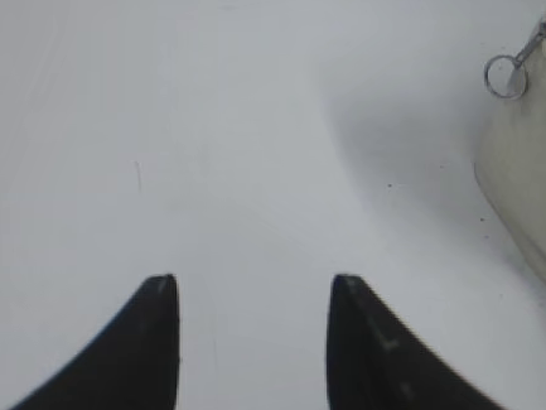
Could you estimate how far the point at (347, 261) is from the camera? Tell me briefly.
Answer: The point at (347, 261) appears at a camera distance of 16.8 in.
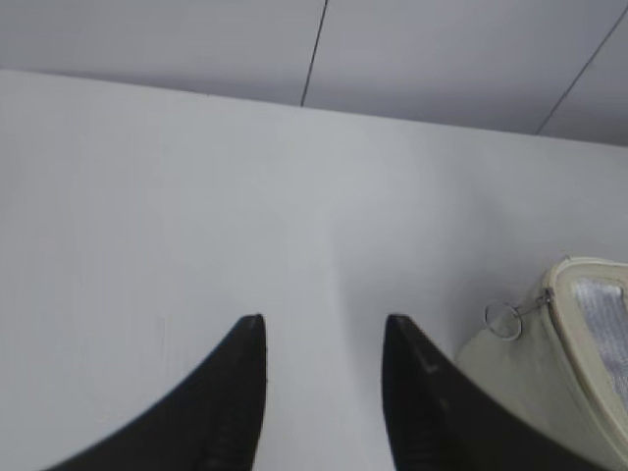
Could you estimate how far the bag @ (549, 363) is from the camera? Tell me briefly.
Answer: The bag @ (549, 363) appears at a camera distance of 12.1 in.
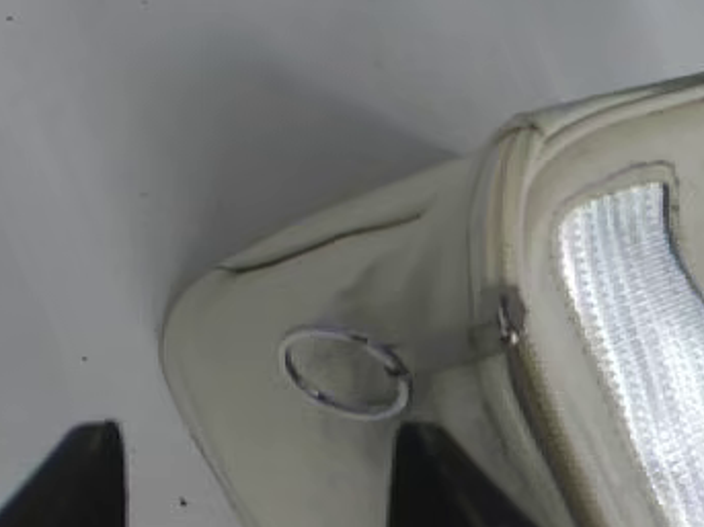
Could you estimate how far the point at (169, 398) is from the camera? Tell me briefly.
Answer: The point at (169, 398) appears at a camera distance of 11.8 in.
